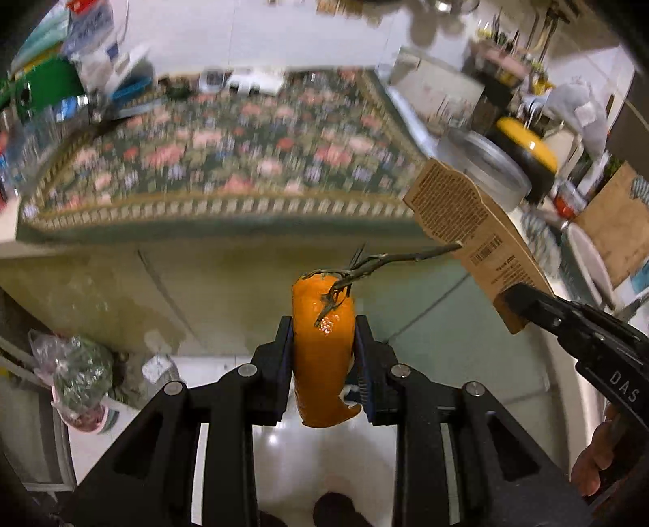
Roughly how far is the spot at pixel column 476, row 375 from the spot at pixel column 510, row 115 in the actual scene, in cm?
Approximately 83.1 centimeters.
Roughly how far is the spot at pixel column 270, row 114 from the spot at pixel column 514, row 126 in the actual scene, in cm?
Approximately 59.7 centimeters.
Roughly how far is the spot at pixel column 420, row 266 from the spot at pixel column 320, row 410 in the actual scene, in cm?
Approximately 39.0 centimeters.
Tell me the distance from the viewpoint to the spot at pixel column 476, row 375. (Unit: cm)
The depth is 49.6 centimeters.
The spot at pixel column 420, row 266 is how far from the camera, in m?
It's about 0.438 meters away.
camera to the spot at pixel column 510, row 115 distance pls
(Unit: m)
The depth is 0.568 meters.
